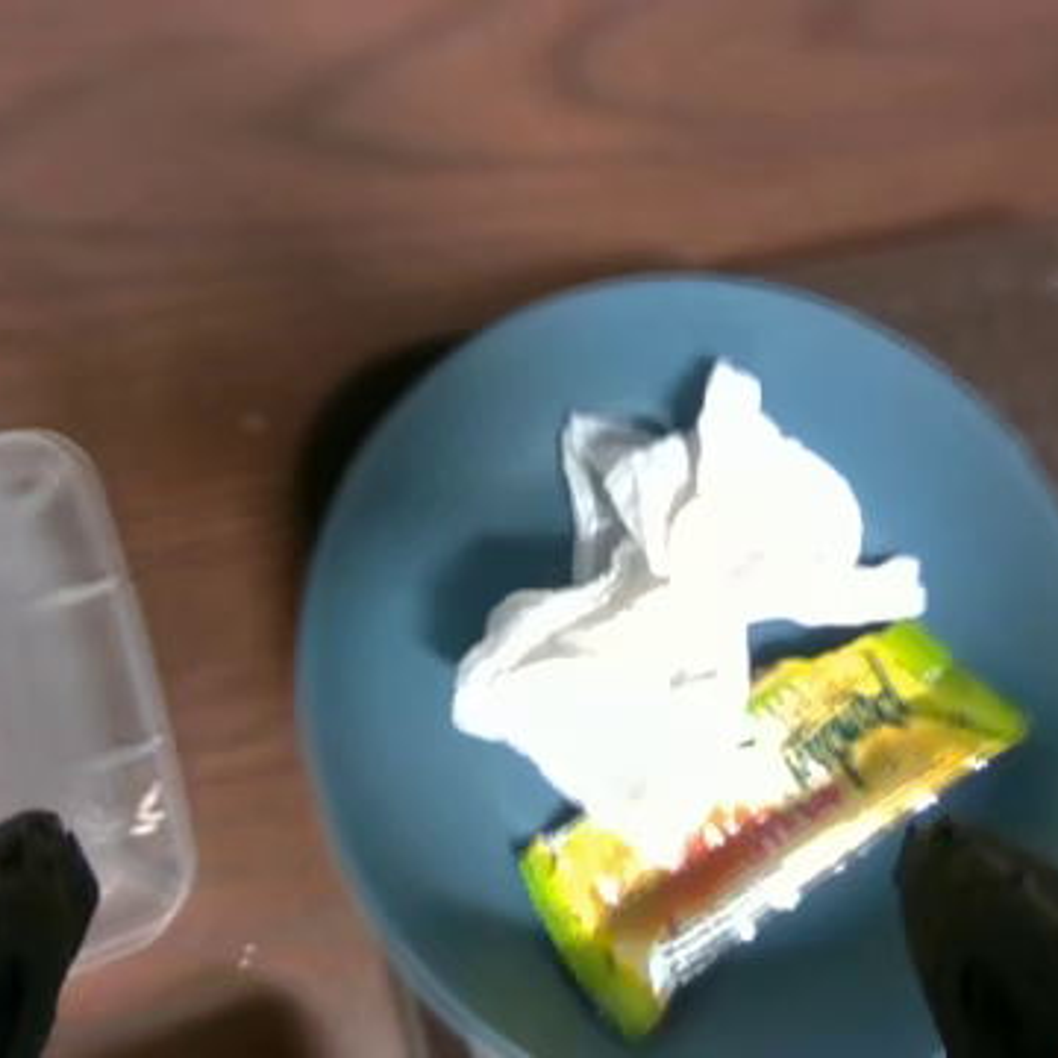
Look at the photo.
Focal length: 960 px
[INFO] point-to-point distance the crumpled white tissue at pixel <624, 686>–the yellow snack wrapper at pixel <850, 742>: 6.4 cm
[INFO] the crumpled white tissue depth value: 24.6 cm
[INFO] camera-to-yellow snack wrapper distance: 25.4 cm
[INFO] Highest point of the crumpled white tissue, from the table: 3.8 cm
